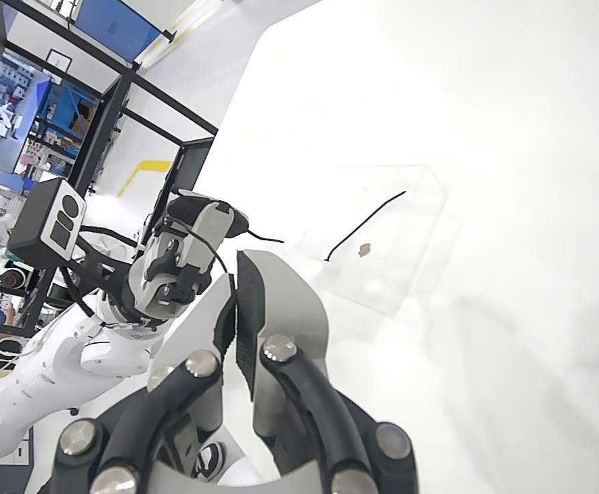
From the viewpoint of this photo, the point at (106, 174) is 371.4 centimetres away.
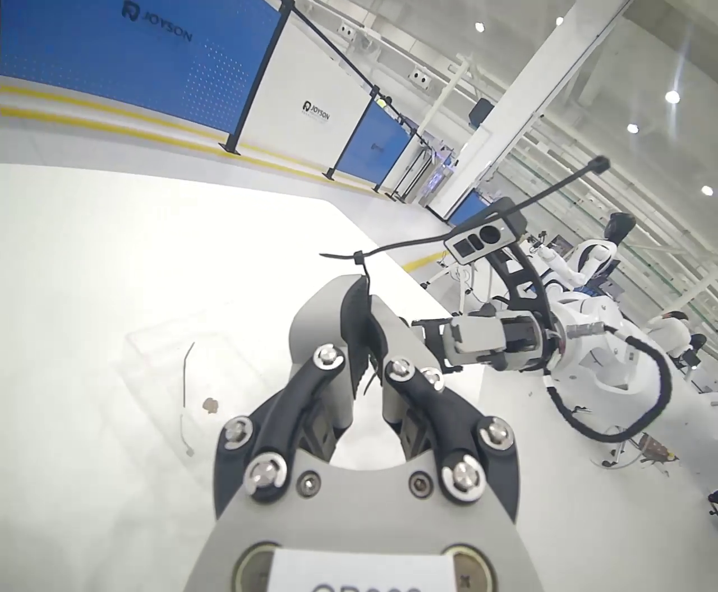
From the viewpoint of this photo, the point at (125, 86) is 134.8 centimetres away.
